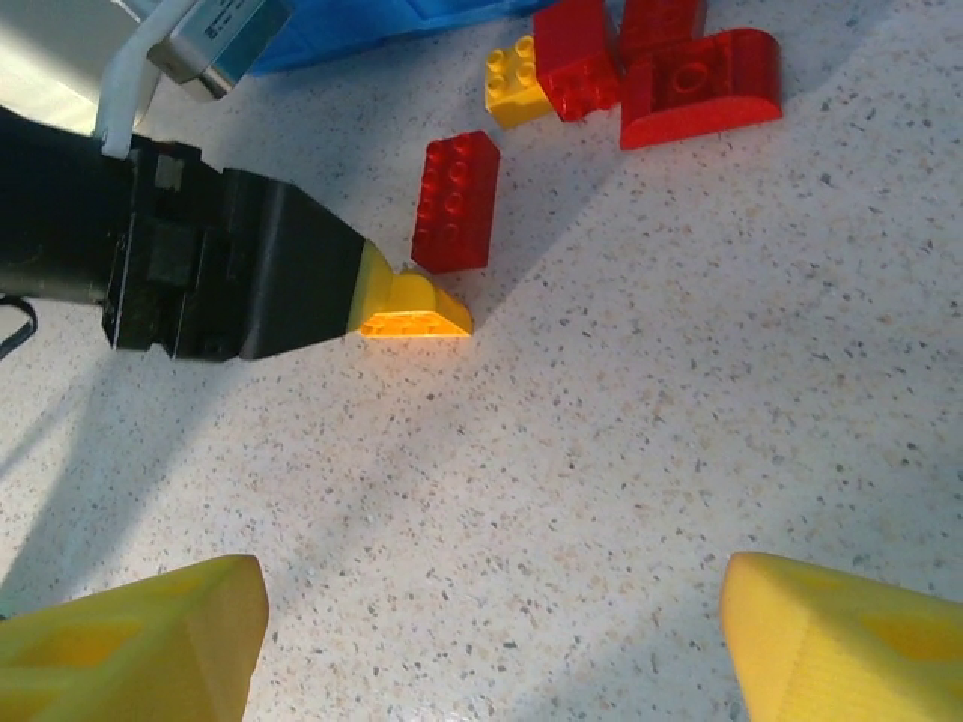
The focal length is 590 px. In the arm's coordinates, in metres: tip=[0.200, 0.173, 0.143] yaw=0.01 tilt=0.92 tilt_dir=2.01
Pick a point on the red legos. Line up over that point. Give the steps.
Red legos: pixel (700, 91)
Spot straight below the gripper: (676, 584)
Error right in the picture ~ 0.035 m
Error up in the picture ~ 0.180 m
Picture right, in the arm's axes = (cos(yaw), sin(yaw)) = (cos(0.01), sin(0.01)) = (1.000, 0.010)
Picture up, in the arm's axes = (-sin(yaw), cos(yaw)) = (-0.010, 1.000)
Move = error right * picture right + error up * picture up = 0.035 * (1.000, 0.010) + 0.180 * (-0.010, 1.000) = (0.033, 0.180) m
Goal = tip + move = (0.200, 0.173) + (0.033, 0.180) = (0.233, 0.353) m
Distance to move = sqrt(0.033**2 + 0.180**2) = 0.183 m
Lined up to begin with (within 0.02 m)? 0.183 >= 0.02, so no
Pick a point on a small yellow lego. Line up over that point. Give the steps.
Small yellow lego: pixel (515, 83)
Spot straight below the gripper: (676, 584)
Error right in the picture ~ -0.044 m
Error up in the picture ~ 0.222 m
Picture right, in the arm's axes = (cos(yaw), sin(yaw)) = (cos(0.01), sin(0.01)) = (1.000, 0.010)
Picture up, in the arm's axes = (-sin(yaw), cos(yaw)) = (-0.010, 1.000)
Move = error right * picture right + error up * picture up = -0.044 * (1.000, 0.010) + 0.222 * (-0.010, 1.000) = (-0.046, 0.222) m
Goal = tip + move = (0.200, 0.173) + (-0.046, 0.222) = (0.154, 0.395) m
Distance to move = sqrt((-0.046)**2 + 0.222**2) = 0.227 m
Lined up to begin with (within 0.02 m)? 0.227 >= 0.02, so no
